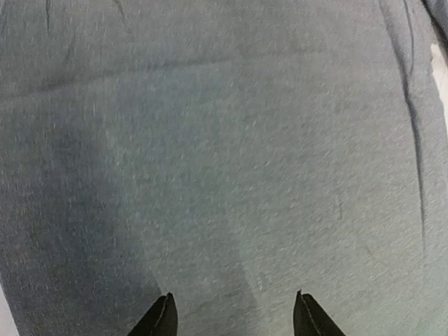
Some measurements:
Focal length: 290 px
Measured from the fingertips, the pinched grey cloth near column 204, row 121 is 75 mm away.
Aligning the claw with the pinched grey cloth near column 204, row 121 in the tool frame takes 13 mm to the left and 50 mm up.
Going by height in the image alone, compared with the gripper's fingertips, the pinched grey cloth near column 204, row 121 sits higher.
